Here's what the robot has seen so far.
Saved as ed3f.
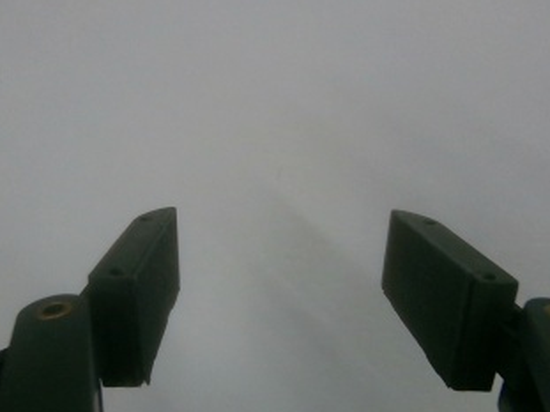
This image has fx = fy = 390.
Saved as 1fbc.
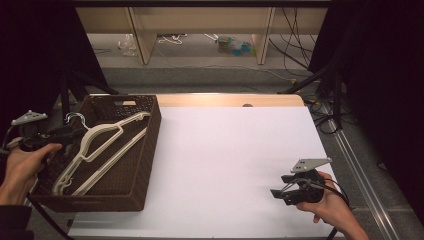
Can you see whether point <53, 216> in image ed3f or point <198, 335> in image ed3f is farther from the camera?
point <53, 216> in image ed3f
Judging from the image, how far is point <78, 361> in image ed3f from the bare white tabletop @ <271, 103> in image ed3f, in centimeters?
18.1
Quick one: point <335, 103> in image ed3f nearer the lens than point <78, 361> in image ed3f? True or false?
false
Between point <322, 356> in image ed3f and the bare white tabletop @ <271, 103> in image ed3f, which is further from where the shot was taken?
bare white tabletop @ <271, 103> in image ed3f
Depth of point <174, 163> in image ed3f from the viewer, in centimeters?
20.1
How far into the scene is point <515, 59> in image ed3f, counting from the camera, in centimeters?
21.7
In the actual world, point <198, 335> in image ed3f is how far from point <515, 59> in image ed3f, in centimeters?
21.8
